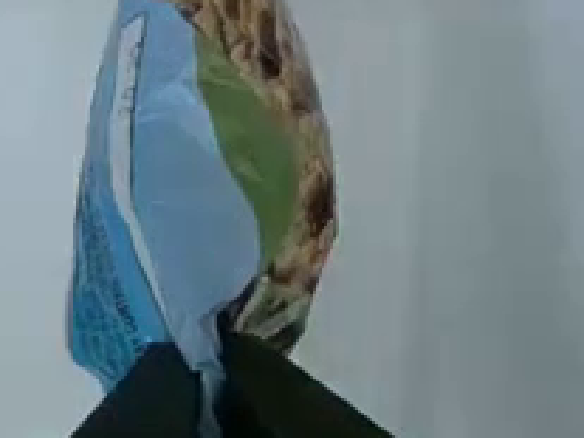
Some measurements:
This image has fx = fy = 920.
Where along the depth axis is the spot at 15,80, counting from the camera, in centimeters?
From the viewpoint of this photo, the spot at 15,80 is 16.1 centimeters away.
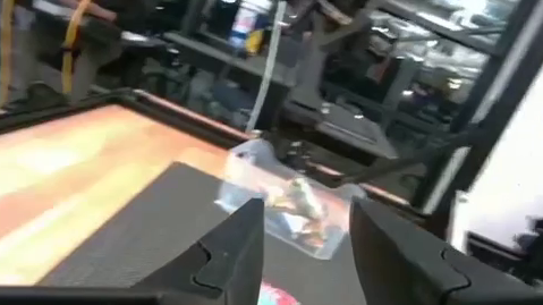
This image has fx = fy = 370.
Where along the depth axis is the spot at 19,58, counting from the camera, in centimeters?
From the viewpoint of this photo, the spot at 19,58 is 231.9 centimeters away.
